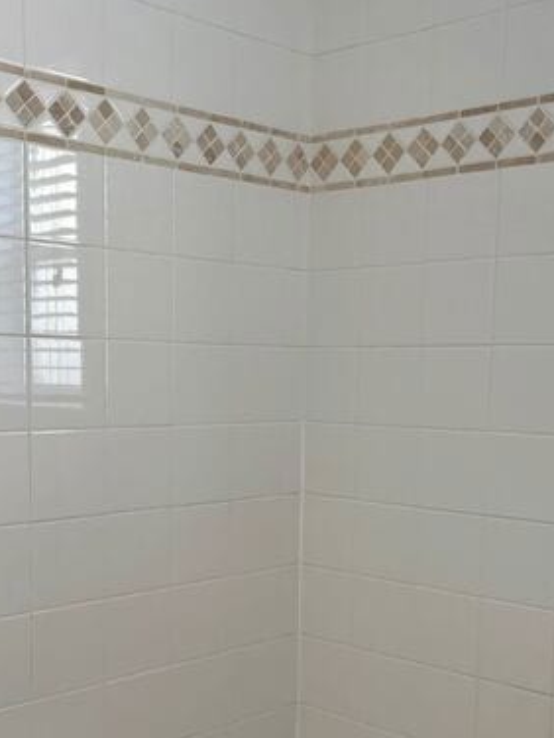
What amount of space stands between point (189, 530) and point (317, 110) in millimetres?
953

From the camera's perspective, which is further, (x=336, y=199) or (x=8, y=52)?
(x=336, y=199)

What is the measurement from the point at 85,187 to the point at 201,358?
16.0 inches

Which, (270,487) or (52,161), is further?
(270,487)

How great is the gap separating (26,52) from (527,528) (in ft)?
4.02

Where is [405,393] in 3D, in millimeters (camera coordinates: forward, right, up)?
(2145, 263, -52)

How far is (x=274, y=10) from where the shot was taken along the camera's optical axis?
227cm

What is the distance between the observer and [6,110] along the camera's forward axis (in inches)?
71.0

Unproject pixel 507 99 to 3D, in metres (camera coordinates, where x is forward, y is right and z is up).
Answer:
(2.01, 0.43, 0.49)

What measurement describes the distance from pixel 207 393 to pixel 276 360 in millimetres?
211

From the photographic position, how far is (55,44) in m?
1.88

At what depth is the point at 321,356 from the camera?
7.57 ft

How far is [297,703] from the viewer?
2.32 metres

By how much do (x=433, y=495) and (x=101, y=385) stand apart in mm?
696

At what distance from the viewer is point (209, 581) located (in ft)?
6.98

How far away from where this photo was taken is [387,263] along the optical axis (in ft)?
7.18

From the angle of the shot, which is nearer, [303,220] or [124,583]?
[124,583]

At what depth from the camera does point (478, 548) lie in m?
2.01

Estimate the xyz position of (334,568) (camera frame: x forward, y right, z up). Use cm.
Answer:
(226, 13, -44)

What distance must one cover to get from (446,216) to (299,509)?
28.0 inches

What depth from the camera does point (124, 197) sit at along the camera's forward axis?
197cm
